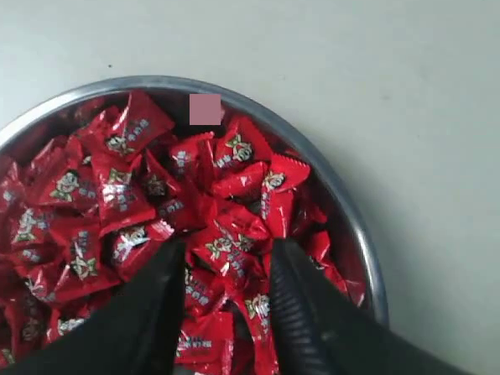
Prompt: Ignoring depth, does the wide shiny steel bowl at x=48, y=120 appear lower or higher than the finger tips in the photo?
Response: higher

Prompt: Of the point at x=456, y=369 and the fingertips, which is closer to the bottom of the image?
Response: the point at x=456, y=369

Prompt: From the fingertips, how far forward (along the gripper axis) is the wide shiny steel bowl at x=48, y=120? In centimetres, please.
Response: 11.9

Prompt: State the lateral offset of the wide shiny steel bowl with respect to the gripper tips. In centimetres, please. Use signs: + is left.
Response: 9.7

